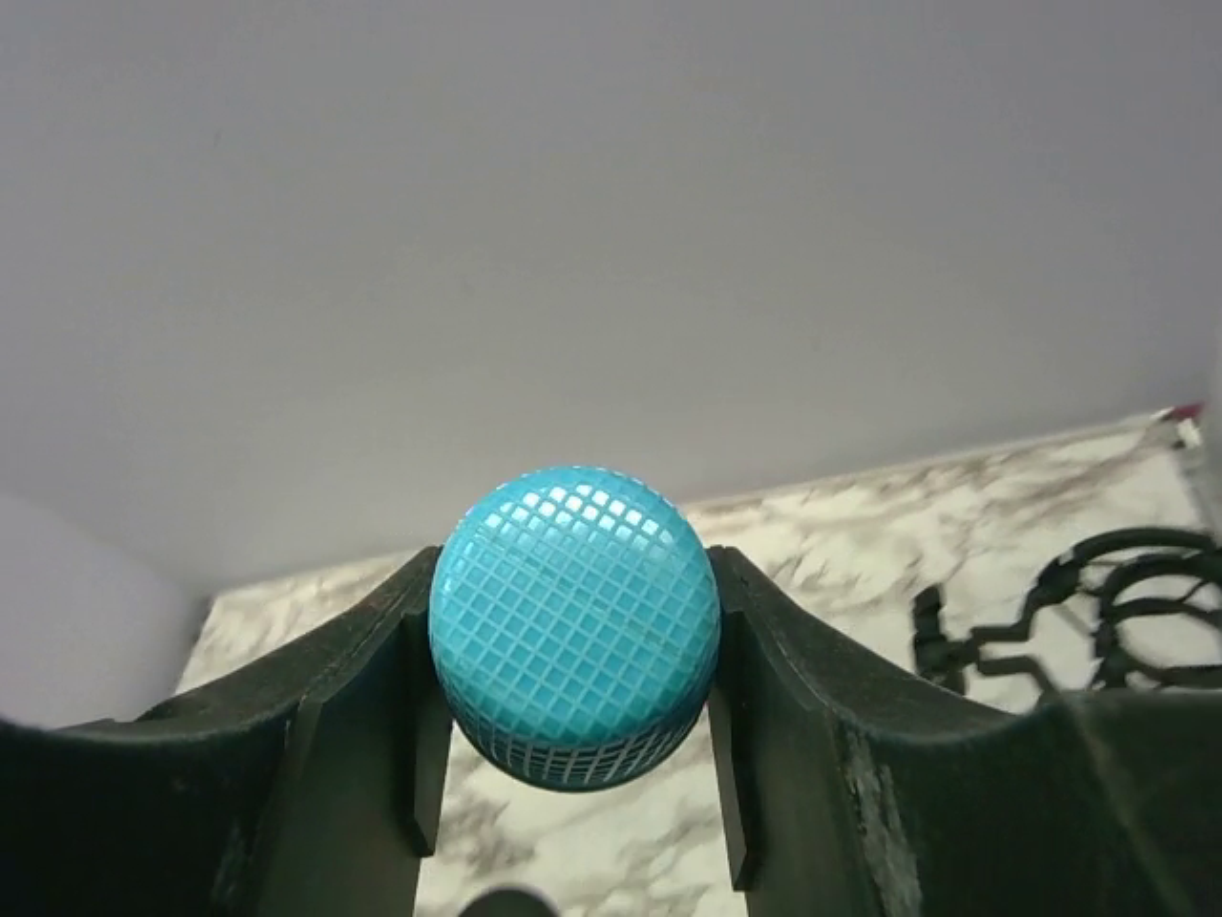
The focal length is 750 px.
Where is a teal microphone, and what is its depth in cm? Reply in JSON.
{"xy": [575, 610], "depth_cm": 9.2}
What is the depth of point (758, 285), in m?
0.575
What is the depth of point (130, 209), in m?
0.554
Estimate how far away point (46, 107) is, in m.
0.493
